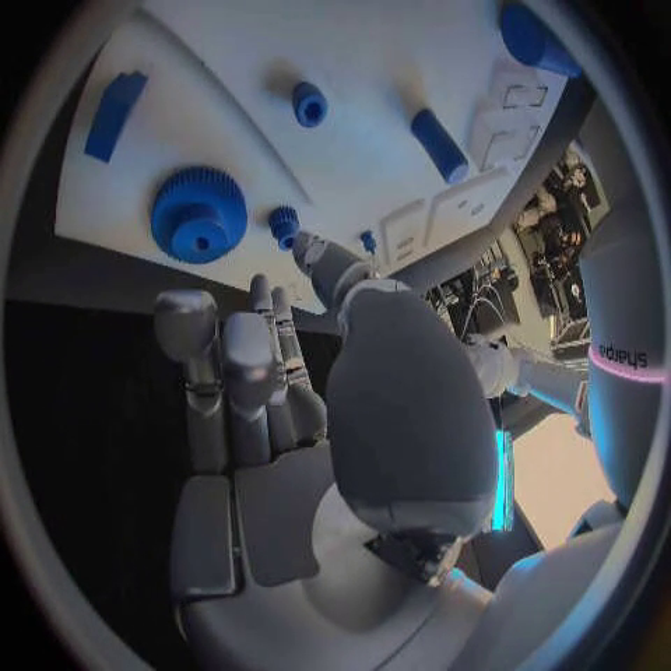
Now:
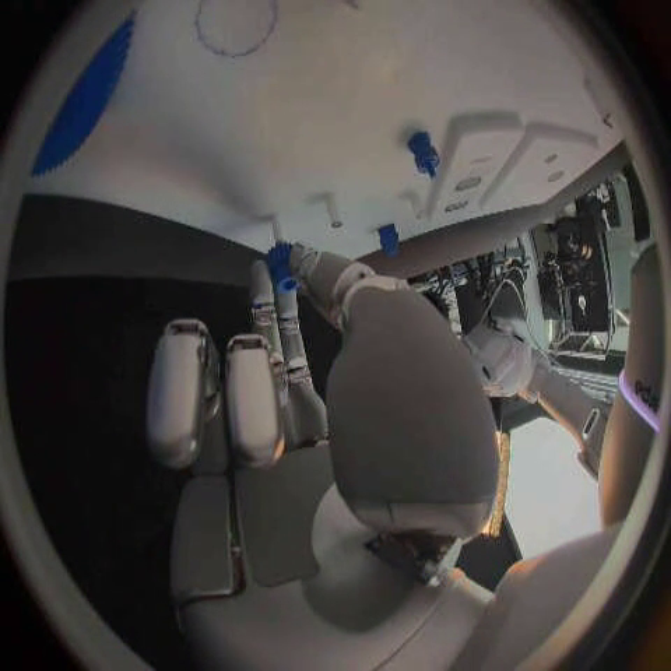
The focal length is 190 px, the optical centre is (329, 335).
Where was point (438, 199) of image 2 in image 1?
[390, 255]
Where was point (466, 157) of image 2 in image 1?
[397, 231]
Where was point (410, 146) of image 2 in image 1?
[360, 238]
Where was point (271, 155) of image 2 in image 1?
[291, 260]
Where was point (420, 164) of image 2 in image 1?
[366, 248]
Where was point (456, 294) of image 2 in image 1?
[449, 313]
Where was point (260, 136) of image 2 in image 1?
[286, 254]
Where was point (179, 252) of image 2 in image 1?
[231, 307]
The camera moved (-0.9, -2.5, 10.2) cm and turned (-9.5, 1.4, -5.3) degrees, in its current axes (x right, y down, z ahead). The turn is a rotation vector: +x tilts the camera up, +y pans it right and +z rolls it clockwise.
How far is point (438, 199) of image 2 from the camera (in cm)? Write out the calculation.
Match in image 1: (390, 255)
Lens distortion: too large to triangulate
Depth by eye ≈ 14.5 cm
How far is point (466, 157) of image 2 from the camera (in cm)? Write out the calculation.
Match in image 1: (397, 231)
Lens distortion: too large to triangulate
Depth by eye ≈ 9.1 cm
